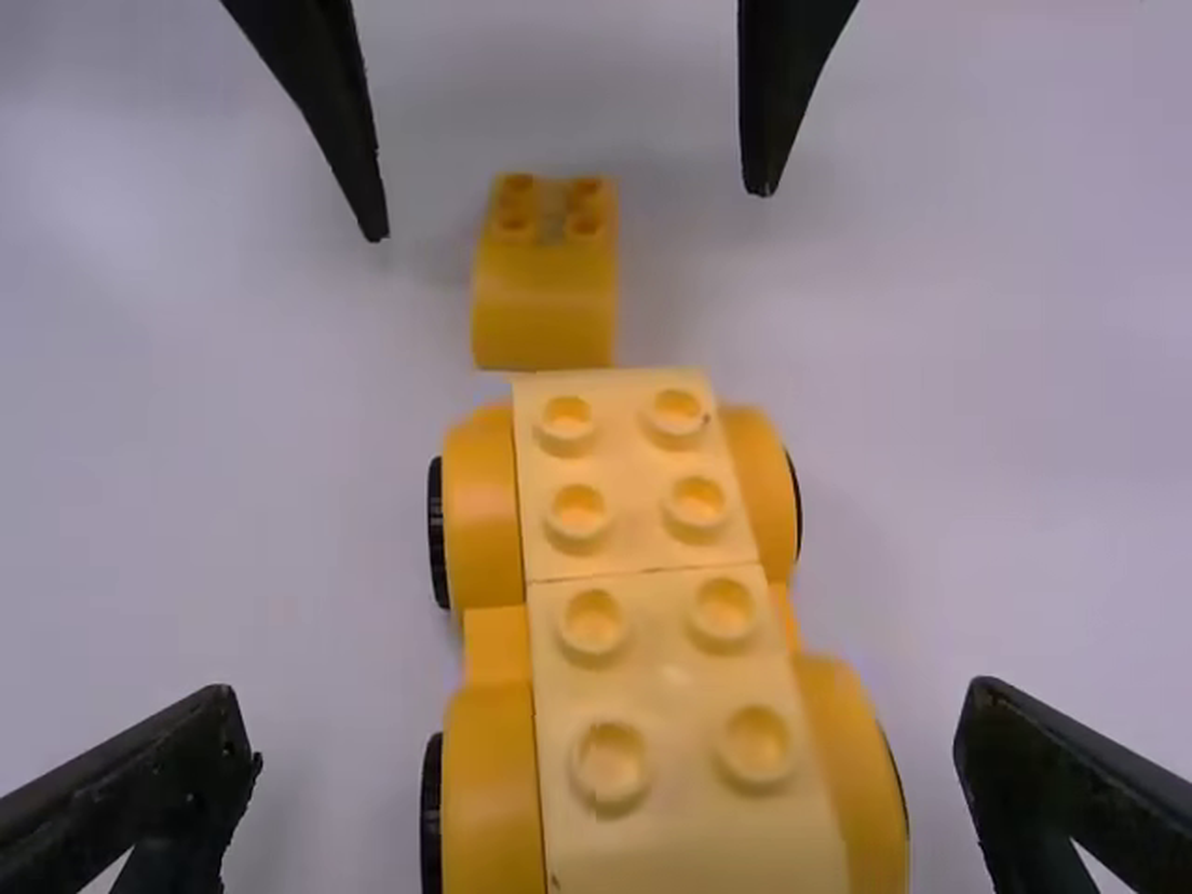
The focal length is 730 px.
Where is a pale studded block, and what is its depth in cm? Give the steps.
Pixel: (626, 479)
Endpoints: (519, 479), (730, 461)
Span in the image = √((730 - 519)² + (479 - 461)²) = 212 px
True span ≈ 3.1 cm
Distance from the camera = focal length × true span / span in the image = 730 × 3.1 / 212 = 10.7 cm
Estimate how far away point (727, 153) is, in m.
0.234
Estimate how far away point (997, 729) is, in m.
0.085
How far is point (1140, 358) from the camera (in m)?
0.183
